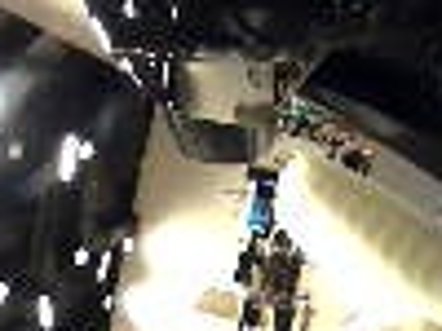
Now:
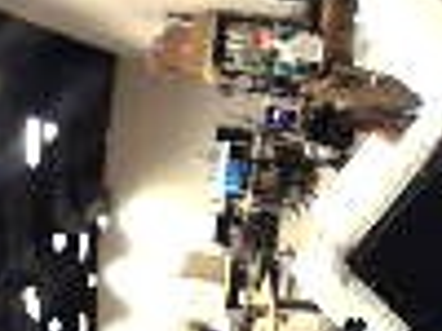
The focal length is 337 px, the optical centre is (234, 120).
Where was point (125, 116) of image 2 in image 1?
[161, 146]
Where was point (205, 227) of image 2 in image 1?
[229, 259]
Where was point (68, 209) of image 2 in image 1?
[95, 227]
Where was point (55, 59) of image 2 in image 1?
[96, 83]
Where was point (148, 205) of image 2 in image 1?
[172, 234]
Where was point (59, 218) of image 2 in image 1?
[85, 234]
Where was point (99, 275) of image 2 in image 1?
[115, 297]
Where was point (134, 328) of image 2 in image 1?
out of view
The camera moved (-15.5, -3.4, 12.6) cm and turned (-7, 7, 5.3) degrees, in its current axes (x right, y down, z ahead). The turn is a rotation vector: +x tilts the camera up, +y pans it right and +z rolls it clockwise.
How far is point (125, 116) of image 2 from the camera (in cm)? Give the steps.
Same point in image 1: (161, 146)
Lens distortion: small
Without the rotation = (161, 146) rotated by (7, -7, -5.3) degrees = (118, 114)
Shift in x = 118 - 125 = -7 px, too small to triangulate
Estimated depth: about 611.5 cm
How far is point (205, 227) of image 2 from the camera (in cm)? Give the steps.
Same point in image 1: (229, 259)
Lens distortion: too large to triangulate
Estimated depth: about 573.5 cm
